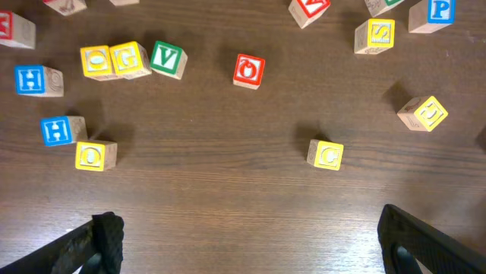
How much farther forward along the gripper's pointing direction is the yellow block at x=380, y=27 than the fingertips? Give it in inches. 9.5
Gripper-to-yellow block at x=380, y=27 alignment offset, please. Give it in inches. Positive means left and down. [-6.3, -2.5]
